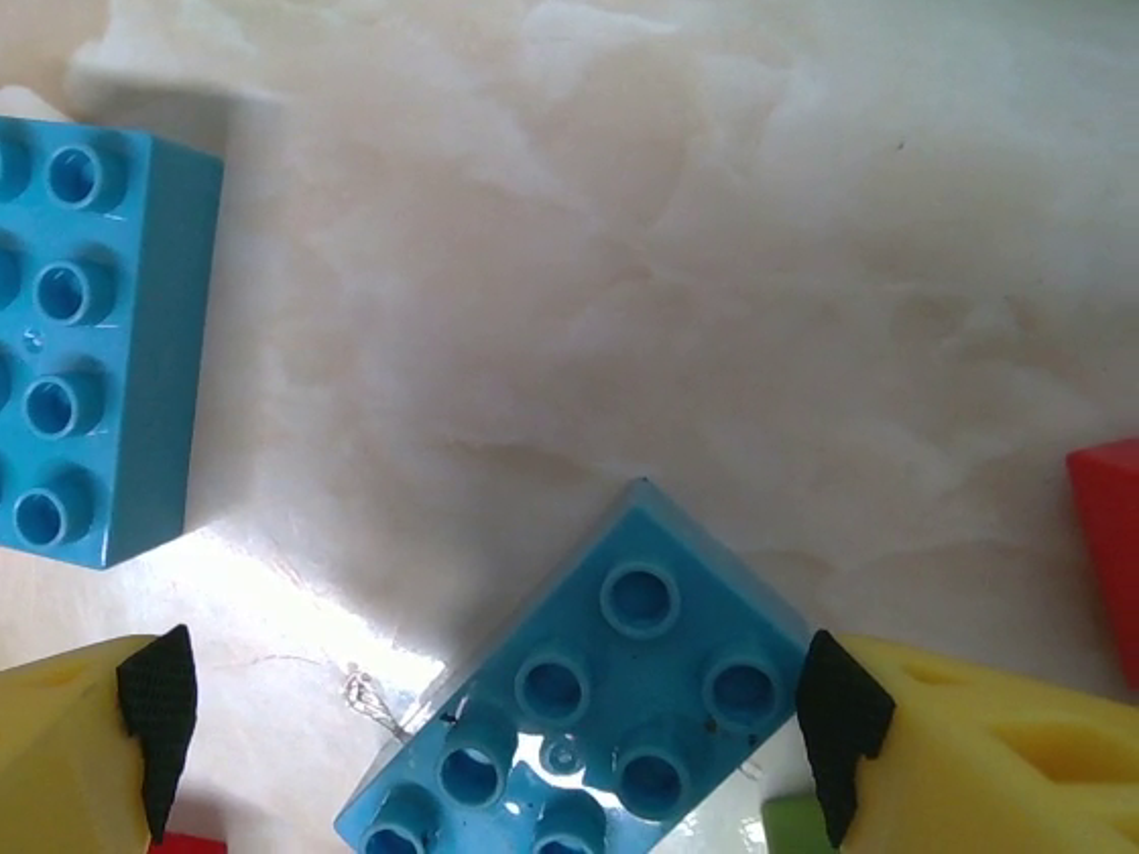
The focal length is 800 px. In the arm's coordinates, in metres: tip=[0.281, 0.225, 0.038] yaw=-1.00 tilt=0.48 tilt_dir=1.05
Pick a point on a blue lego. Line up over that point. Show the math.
Blue lego: pixel (601, 712)
Where the gripper would land: (515, 639)
Error right in the image ≈ 0.012 m
Error up in the image ≈ -0.009 m
Image right, in the arm's axes = (cos(yaw), sin(yaw)) = (cos(-1.00), sin(-1.00)) = (0.540, -0.841)
Image up, in the arm's axes = (-sin(yaw), cos(yaw)) = (0.841, 0.540)
Move = error right * image right + error up * image up = 0.012 * (0.540, -0.841) + (-0.009) * (0.841, 0.540) = (-0.001, -0.015) m
Goal = tip + move = (0.281, 0.225) + (-0.001, -0.015) = (0.280, 0.210) m
Distance to move = sqrt((-0.001)^2 + (-0.015)^2) = 0.015 m
Already lined up (within 0.02 m)? 0.015 < 0.02, so yes
